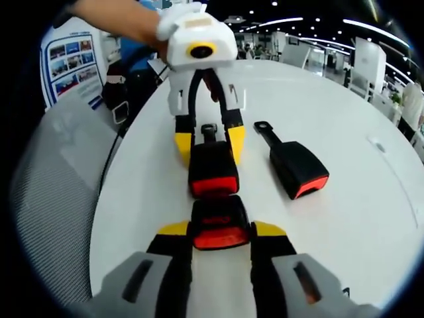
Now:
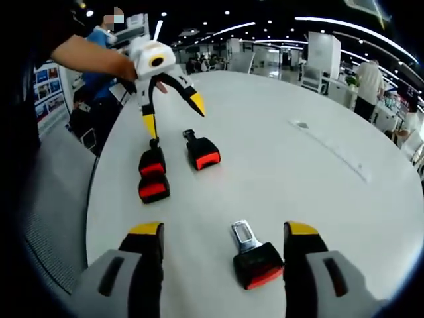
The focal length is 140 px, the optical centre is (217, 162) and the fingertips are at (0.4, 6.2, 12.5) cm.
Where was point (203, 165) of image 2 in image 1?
[302, 193]
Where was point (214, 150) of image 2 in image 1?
[324, 173]
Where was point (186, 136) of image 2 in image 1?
[261, 131]
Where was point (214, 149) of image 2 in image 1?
[324, 170]
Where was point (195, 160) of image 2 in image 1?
[299, 185]
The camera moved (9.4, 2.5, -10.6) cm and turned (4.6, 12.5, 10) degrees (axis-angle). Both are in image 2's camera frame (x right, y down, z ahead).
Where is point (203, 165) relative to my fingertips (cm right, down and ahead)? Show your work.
Match in image 1: (302, 193)
Lens distortion: too large to triangulate
Depth by eye ≈ 25.0 cm
Right of the camera = (x - centre x) · depth / focal length = (203 - 217) · 25.0 / 140 = -2.5 cm
Down from the camera = (y - centre y) · depth / focal length = (165 - 162) · 25.0 / 140 = 0.5 cm
From the fingertips = (right, down, depth) - fingertips = (-2.5, 0.5, 25.0) - (0.4, 6.2, 12.5) = (-2.9, -5.7, 12.5) cm
Would the fingertips close on that exact spot? no
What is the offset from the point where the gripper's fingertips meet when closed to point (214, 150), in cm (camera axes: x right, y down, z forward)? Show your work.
Match in image 1: (324, 173)
Lens distortion: too large to triangulate
Depth by eye ≈ 24.8 cm
Right of the camera = (x - centre x) · depth / focal length = (214 - 217) · 24.8 / 140 = -0.5 cm
Down from the camera = (y - centre y) · depth / focal length = (150 - 162) · 24.8 / 140 = -2.1 cm
From the fingertips = (right, down, depth) - fingertips = (-0.5, -2.1, 24.8) - (0.4, 6.2, 12.5) = (-0.9, -8.3, 12.3) cm
Would the fingertips close on that exact spot? no
